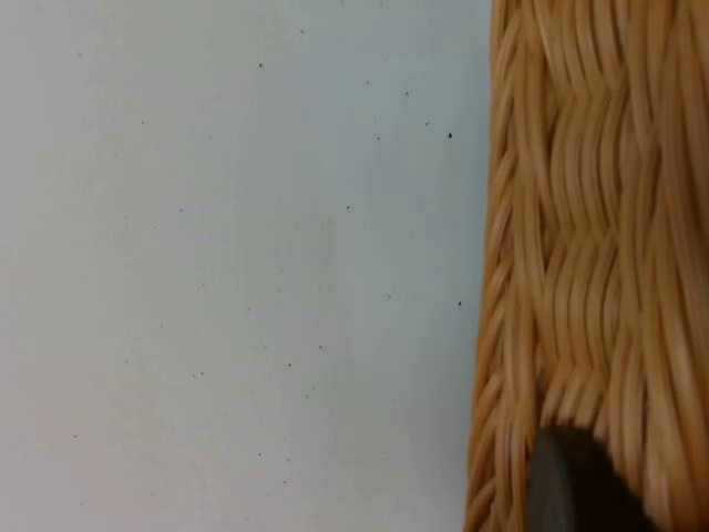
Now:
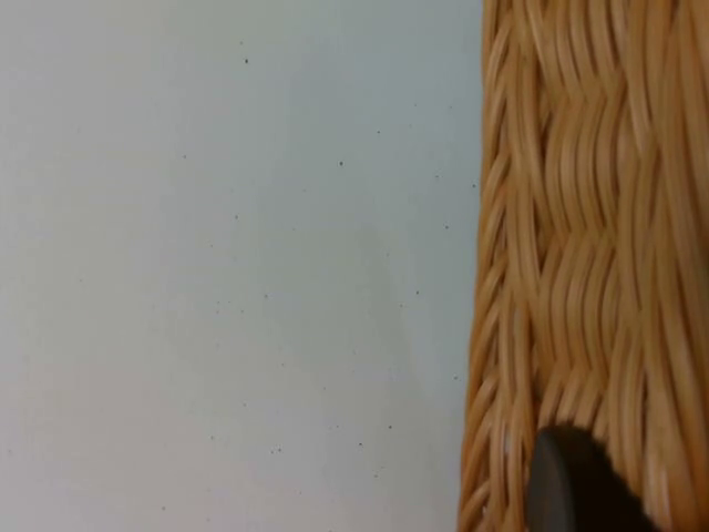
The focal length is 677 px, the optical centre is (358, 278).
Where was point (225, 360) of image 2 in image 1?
[132, 275]
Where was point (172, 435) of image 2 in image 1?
[75, 355]
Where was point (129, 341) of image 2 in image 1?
[19, 256]
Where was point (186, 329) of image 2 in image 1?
[85, 242]
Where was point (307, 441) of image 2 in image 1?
[227, 358]
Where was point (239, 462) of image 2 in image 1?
[153, 382]
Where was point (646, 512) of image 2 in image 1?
on the gripper
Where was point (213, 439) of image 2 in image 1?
[122, 359]
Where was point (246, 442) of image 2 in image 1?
[160, 361]
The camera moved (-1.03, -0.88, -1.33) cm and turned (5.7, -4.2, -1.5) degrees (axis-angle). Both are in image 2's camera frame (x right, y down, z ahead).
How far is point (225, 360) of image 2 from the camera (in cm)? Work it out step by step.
In image 1: (132, 275)
Lens distortion: small
With the camera's turn undone = (132, 275) rotated by (-5.7, 4.2, 1.5) degrees = (184, 337)
Disparity in x = 184 - 225 = -41 px
Pixels from centre = 184 - 358 = -174 px
Depth = (focal length * move right - pixels from centre * move ahead) / disparity = (677 * (-1.03) - (-174) * (-1.33)) / (-41) = (-697.31 - 231.42) / (-41) = -928.73 / (-41) = 22.7 cm
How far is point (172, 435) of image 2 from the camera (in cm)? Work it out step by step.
In image 1: (75, 355)
Lens distortion: small
With the camera's turn undone = (75, 355) rotated by (-5.7, 4.2, 1.5) degrees = (125, 414)
Disparity in x = 125 - 172 = -47 px
Pixels from centre = 125 - 358 = -233 px
Depth = (focal length * move right - pixels from centre * move ahead) / disparity = (677 * (-1.03) - (-233) * (-1.33)) / (-47) = (-697.31 - 309.89) / (-47) = -1007.2 / (-47) = 21.4 cm
